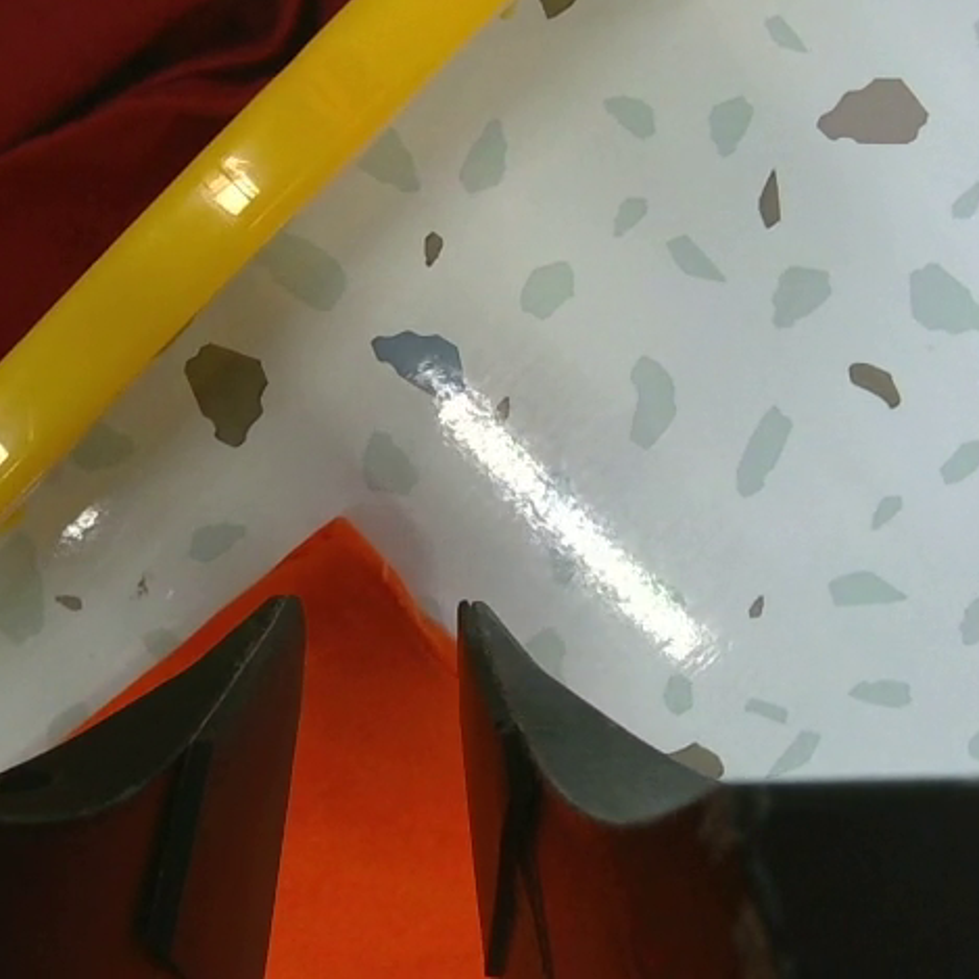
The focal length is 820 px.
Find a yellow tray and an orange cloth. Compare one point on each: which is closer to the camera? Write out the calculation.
Yellow tray: at (318, 113), depth ≈ 9.3 cm
Orange cloth: at (374, 900), depth ≈ 18.2 cm
Depths: 9.3 < 18.2
Closer: yellow tray
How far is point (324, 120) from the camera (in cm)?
9.4
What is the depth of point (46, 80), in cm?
10.8
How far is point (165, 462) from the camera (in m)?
0.160
